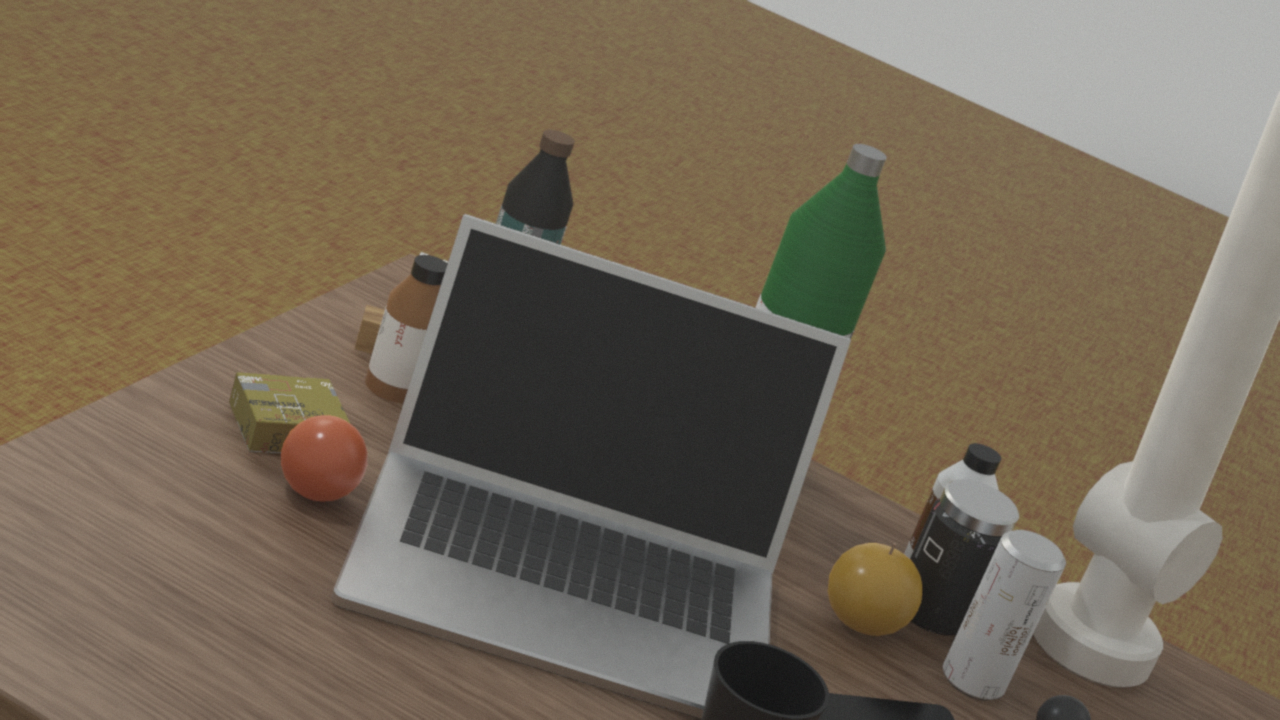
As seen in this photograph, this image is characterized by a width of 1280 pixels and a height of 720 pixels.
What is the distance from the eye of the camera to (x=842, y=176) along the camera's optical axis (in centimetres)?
177.0

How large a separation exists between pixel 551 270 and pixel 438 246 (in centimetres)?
253.8

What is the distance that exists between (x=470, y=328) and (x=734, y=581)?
11.58 inches

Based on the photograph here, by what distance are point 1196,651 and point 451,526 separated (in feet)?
7.83

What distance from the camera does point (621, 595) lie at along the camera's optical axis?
1602mm

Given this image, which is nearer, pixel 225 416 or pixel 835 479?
pixel 225 416

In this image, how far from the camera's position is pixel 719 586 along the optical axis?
1659mm

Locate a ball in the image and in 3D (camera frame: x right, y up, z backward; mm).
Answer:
[324, 458], at (-238, -74, -1572)

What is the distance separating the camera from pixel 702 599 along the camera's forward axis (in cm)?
163.4

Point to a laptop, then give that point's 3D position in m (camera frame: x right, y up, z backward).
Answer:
(591,469), at (-0.039, -0.089, -1.693)

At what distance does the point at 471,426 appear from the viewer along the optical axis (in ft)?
5.53

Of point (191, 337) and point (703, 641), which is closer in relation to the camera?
point (703, 641)

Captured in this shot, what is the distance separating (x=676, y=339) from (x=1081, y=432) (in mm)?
2830

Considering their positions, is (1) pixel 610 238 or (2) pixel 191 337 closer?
(2) pixel 191 337

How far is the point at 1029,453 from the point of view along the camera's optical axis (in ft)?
13.75

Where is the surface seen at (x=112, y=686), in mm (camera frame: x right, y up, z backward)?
(-340, -211, -1345)

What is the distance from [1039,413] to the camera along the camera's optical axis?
14.379ft

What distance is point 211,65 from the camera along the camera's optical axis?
183.22 inches

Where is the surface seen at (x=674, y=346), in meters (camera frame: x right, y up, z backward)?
(0.028, 0.011, -1.684)
